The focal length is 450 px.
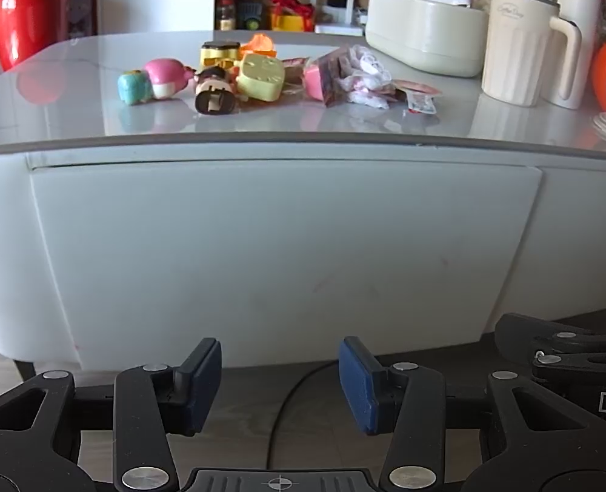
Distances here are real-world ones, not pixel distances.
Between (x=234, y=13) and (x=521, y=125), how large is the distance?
1533 mm

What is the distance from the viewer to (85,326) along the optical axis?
0.399m

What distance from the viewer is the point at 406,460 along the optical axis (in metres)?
0.067

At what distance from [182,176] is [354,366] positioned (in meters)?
0.255

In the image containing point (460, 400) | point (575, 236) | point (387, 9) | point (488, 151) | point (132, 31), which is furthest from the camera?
point (132, 31)

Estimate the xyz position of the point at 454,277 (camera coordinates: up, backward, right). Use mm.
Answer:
(-33, -452, 157)

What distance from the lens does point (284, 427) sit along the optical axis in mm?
577

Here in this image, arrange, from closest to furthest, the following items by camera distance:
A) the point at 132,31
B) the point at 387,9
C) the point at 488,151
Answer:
the point at 488,151
the point at 387,9
the point at 132,31

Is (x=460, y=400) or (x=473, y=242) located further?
(x=473, y=242)

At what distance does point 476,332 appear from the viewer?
1.688 ft

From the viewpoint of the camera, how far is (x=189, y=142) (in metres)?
0.325

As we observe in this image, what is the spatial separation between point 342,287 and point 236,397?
28.2cm

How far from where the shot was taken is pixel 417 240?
414mm

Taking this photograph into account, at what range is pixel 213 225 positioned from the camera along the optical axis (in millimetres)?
362

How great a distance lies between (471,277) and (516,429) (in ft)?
1.348

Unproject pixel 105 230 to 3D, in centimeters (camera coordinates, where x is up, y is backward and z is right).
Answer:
(1.2, -34.4, -16.0)

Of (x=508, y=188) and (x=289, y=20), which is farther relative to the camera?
(x=289, y=20)

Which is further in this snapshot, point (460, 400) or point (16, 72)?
point (16, 72)

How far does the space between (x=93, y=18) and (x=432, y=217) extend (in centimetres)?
174.0

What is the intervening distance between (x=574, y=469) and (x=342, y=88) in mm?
402

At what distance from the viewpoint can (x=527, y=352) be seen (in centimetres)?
15.3

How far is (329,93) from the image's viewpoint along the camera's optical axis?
40.8cm

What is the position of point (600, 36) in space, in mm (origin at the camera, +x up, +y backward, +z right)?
(319, -537, 466)
